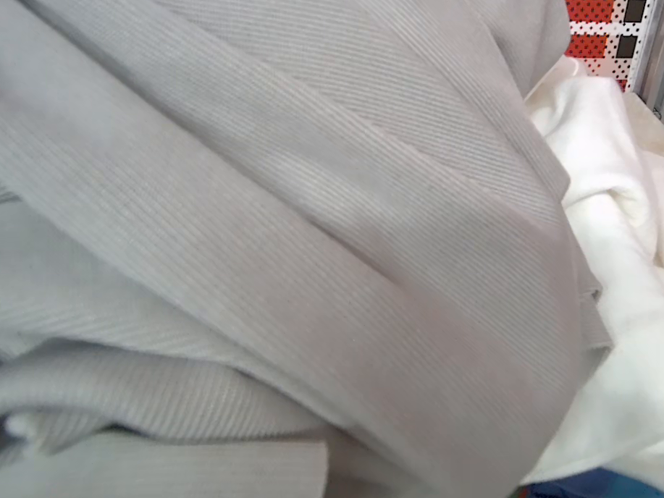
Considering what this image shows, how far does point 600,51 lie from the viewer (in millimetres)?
424

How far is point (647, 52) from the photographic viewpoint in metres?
0.410

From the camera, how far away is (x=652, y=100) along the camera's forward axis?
421 millimetres

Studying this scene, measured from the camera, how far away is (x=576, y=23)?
1.357 ft
